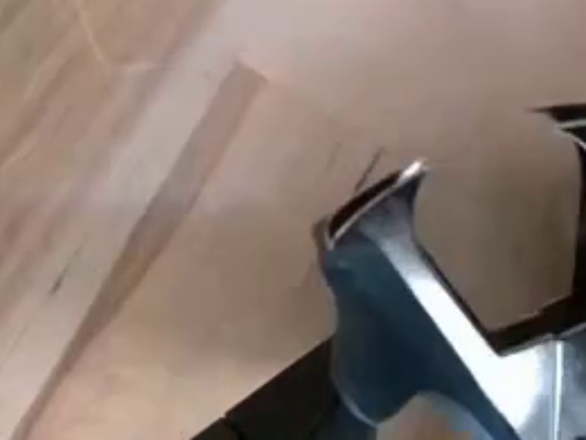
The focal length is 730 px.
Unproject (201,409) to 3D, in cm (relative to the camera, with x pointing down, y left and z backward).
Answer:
(2.8, 1.3, -11.4)

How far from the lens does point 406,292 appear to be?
8.3 centimetres

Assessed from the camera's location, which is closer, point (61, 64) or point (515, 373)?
point (515, 373)

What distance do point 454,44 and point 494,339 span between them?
0.146ft

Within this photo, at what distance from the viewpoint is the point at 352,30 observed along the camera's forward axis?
0.11m

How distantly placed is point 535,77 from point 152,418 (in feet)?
0.25

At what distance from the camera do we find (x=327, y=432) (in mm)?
75

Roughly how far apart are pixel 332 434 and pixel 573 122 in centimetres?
4.6

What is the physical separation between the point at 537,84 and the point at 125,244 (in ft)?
0.21

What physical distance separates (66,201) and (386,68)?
0.162ft

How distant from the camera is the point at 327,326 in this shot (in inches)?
4.36

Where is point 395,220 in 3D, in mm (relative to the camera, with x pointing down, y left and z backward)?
(0, -12, -83)

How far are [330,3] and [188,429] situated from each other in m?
0.07

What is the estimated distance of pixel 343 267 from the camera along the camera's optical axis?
0.08 m

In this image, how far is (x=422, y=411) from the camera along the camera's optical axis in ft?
0.36

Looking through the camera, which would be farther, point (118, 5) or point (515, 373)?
point (118, 5)

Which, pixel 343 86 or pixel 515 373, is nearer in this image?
pixel 515 373

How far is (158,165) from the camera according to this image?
0.361ft

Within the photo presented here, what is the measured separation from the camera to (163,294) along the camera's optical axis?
4.41 inches

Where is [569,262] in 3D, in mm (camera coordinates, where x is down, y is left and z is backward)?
(7, -43, -107)

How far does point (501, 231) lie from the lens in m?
0.11
